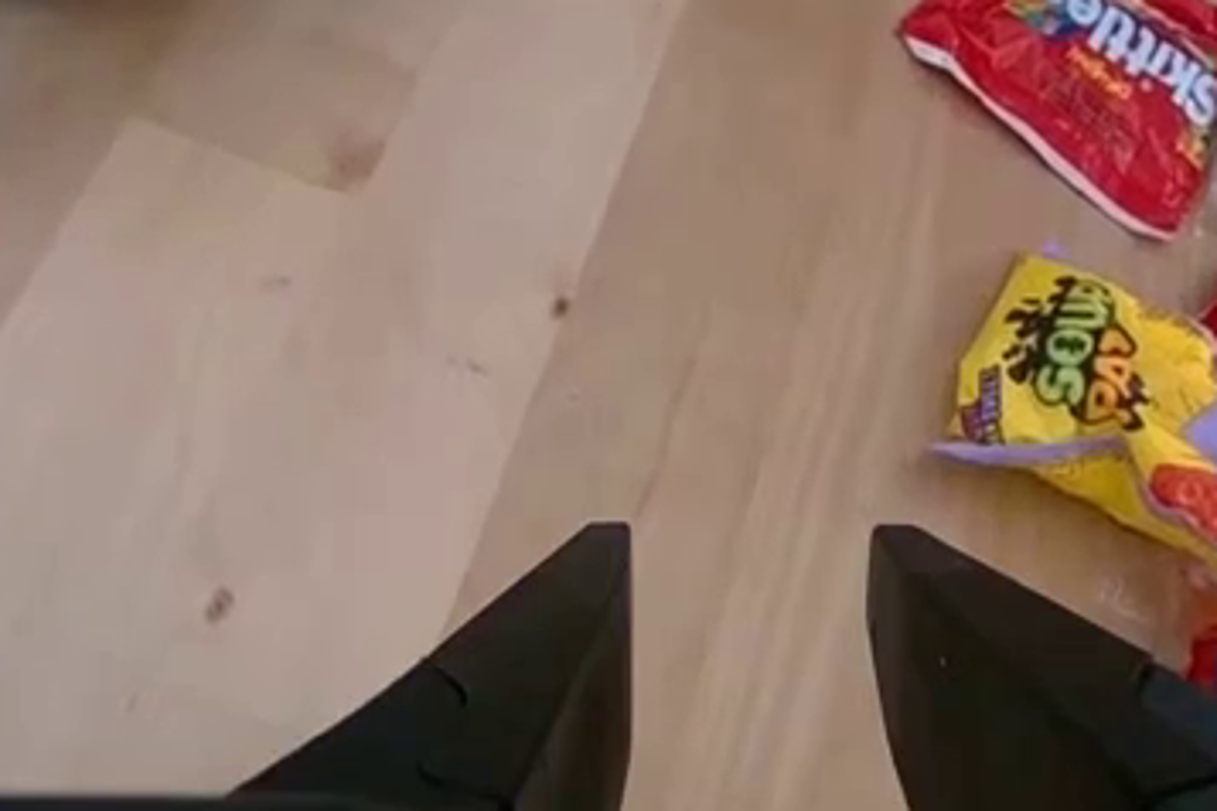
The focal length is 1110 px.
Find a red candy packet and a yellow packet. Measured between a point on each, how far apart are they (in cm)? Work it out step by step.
Red candy packet: at (1058, 25), depth ≈ 27.2 cm
Yellow packet: at (1095, 400), depth ≈ 21.6 cm
Difference across the image ≈ 9.2 cm
Depth difference = 27.2 - 21.6 = 5.6 cm
Total distance = √(difference across the image² + depth difference²) = √(9.2² + 5.6²) = 10.8 cm
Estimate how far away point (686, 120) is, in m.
0.250
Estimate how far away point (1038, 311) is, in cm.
23.1
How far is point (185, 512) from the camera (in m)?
0.194
